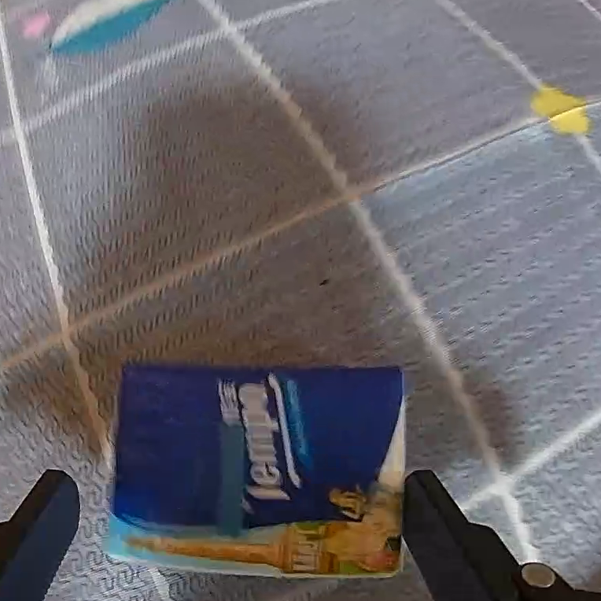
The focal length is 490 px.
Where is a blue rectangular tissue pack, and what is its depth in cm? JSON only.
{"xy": [263, 471], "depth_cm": 11.3}
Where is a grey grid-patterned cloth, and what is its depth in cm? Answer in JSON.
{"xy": [258, 123], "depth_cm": 17.4}
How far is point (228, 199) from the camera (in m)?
0.167
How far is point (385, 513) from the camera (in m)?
0.108
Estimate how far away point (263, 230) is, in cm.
16.2
